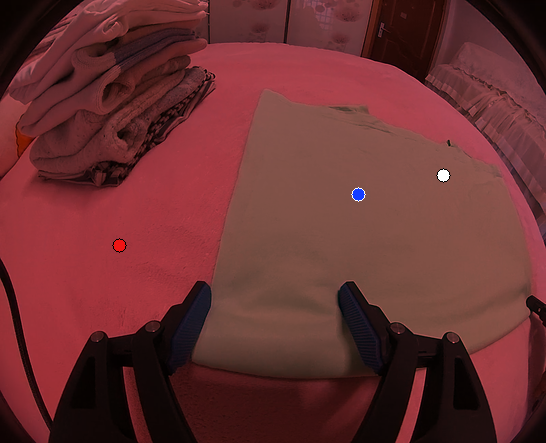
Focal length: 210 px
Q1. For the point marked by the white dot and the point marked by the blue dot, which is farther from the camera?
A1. point marked by the white dot

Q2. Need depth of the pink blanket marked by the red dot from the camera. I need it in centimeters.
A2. 12.4

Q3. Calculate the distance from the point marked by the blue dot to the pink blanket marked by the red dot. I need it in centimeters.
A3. 18.5

